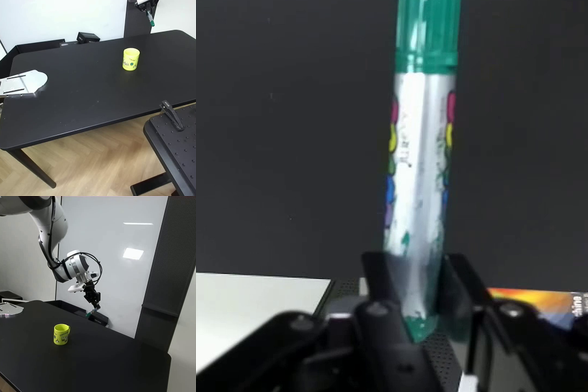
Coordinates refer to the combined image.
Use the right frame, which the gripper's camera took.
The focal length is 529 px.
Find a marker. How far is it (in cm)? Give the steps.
Position in the image: (423, 133)
Edges: (389, 150), (450, 154)
Apparent span = √((450 - 389)² + (154 - 150)²) = 61 px
Physical span ≈ 1.8 cm
Depth = focal length · physical span / apparent span = 529 · 1.8 / 61 = 15.6 cm
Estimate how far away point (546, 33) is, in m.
0.324
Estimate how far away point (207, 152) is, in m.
0.493
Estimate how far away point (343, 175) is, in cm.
45.0
